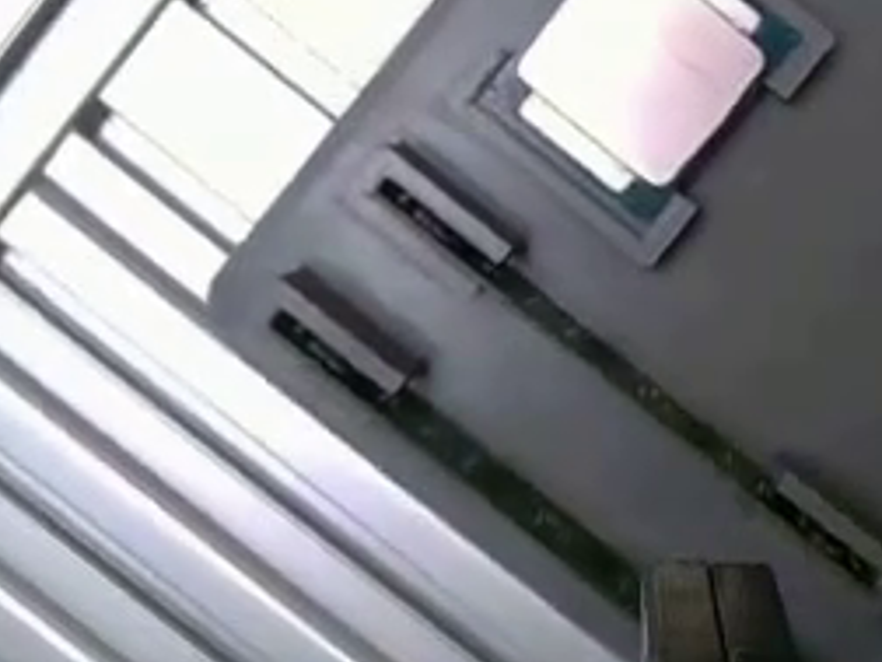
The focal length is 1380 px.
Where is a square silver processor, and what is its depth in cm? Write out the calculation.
Position in the image: (652, 68)
Edges: (564, 4), (720, 129)
Size in pixels = sqrt((720 - 564)^2 + (129 - 4)^2) = 200 px
Real size ≈ 4.2 cm
Distance from the camera = focal length * real size / size in pixels = 1380 * 4.2 / 200 = 29.0 cm
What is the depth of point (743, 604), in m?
0.144
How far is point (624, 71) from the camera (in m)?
0.295
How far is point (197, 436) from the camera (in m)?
0.324
